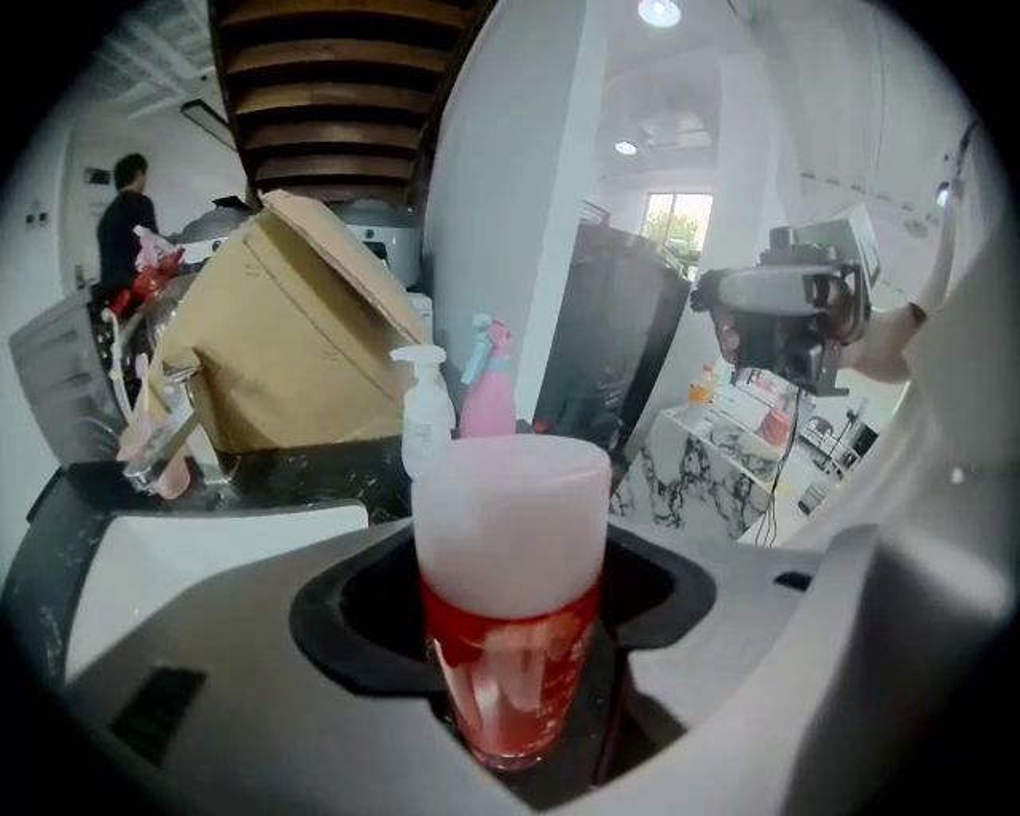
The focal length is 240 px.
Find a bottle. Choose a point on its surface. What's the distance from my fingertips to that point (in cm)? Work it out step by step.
Where the fingertips would meet: at (524, 513), depth ~ 11.0 cm
Bottle: at (426, 404), depth ~ 24.1 cm
Forward = object depth - fingertip depth = 24.1 - 11.0 = 13.1 cm
Right of the fingertips ~ -9.3 cm
Down from the fingertips ~ -5.3 cm
Straight-line distance = sqrt(forward**2 + right**2 + down**2) = sqrt(13.1**2 + (-9.3)**2 + (-5.3)**2) = 16.9 cm
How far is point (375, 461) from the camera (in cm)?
31.3
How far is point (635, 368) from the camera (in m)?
1.061
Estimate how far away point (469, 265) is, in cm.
93.7
